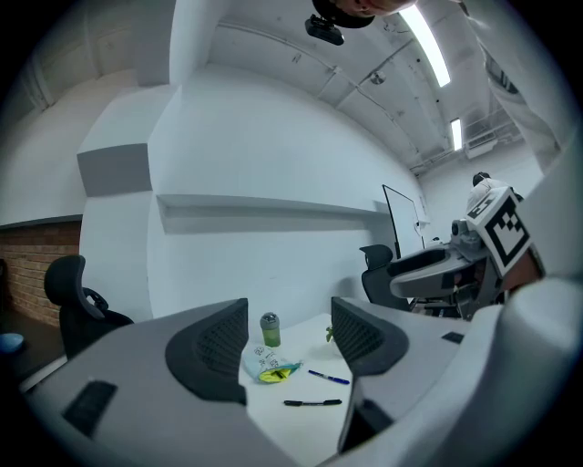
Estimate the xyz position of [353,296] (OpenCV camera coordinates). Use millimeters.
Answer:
(565, 581, 1091)

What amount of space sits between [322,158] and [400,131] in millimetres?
2506

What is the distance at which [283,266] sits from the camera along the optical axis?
0.85m

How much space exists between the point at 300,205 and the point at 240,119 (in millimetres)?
741

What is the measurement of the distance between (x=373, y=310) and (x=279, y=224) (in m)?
0.85

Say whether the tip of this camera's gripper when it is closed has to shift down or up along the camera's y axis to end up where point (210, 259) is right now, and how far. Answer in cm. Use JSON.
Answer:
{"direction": "down", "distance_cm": 9.5}

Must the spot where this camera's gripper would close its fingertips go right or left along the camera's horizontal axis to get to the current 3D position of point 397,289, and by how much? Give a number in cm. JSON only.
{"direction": "right", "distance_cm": 12.5}

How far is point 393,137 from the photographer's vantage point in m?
2.09

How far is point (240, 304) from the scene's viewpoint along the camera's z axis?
84 mm

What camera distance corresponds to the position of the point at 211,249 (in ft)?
2.23

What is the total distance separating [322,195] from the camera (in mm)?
931

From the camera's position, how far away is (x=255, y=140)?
77.5 cm

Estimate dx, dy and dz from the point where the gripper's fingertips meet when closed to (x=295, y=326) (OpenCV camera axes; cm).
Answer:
(2.3, 49.1, 59.1)

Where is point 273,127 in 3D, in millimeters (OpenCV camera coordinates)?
(-124, -783, 883)

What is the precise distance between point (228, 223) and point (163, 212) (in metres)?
0.36

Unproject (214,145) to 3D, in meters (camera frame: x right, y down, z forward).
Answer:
(-0.424, -0.483, 0.639)

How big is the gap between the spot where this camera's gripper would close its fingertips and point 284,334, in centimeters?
70.2

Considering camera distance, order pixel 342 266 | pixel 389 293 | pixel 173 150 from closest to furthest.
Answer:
pixel 173 150, pixel 389 293, pixel 342 266

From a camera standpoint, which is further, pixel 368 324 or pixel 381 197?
pixel 381 197

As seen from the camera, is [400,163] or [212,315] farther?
[400,163]

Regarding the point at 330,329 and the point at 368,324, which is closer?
the point at 368,324

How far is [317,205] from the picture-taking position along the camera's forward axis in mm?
935

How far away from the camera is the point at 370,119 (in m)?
1.74

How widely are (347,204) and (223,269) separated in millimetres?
991

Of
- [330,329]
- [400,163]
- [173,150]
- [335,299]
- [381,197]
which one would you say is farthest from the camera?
[400,163]

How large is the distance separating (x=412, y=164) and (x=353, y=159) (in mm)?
3474

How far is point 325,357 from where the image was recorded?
0.41m
